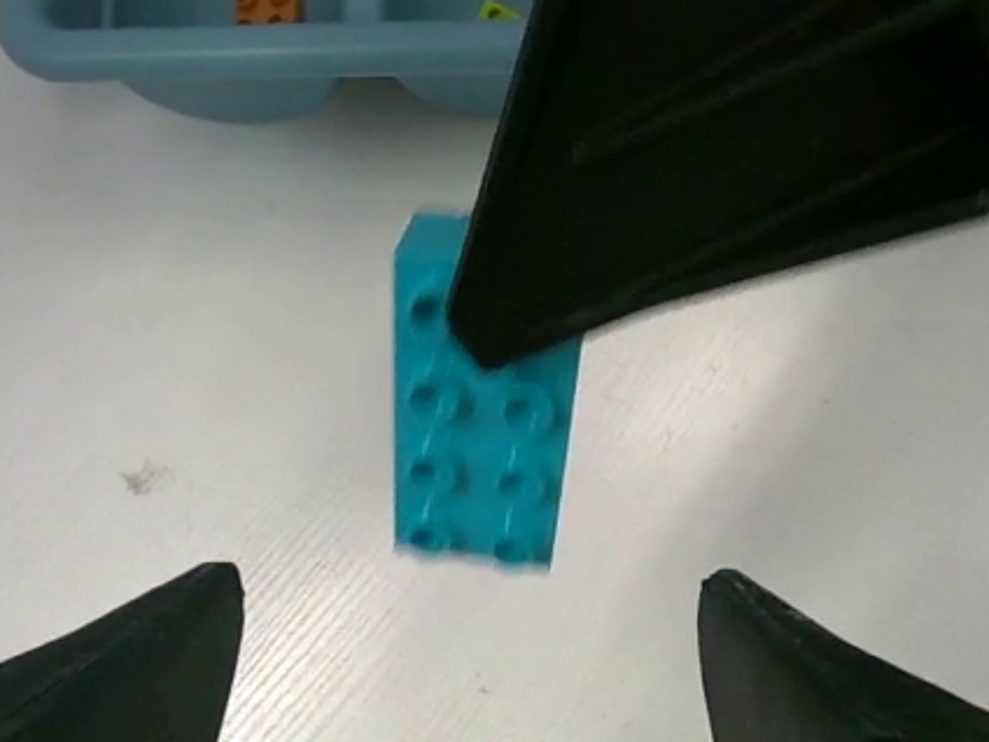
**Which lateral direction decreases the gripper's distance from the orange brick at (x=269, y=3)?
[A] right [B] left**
B

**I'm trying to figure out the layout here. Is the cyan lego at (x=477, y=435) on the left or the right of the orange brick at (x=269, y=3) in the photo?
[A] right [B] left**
A

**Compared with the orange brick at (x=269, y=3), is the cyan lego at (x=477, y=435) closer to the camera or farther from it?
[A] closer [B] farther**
A

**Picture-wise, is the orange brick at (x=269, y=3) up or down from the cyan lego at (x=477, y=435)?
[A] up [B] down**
A

